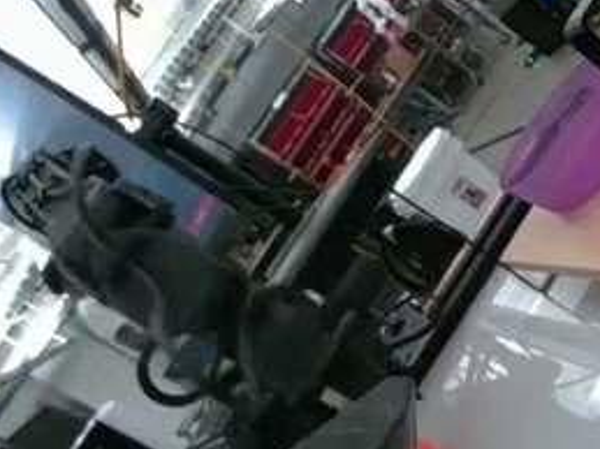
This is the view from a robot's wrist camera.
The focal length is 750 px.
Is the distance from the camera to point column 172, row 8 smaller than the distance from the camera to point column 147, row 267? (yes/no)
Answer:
No
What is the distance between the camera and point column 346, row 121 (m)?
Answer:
4.63 m
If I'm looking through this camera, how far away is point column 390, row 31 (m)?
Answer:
4.65 m
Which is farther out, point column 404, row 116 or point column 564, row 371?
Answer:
Point column 404, row 116
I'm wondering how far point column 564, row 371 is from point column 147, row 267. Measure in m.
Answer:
0.29 m
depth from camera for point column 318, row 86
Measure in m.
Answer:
4.62 m
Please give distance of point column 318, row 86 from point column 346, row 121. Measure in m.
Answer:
0.26 m
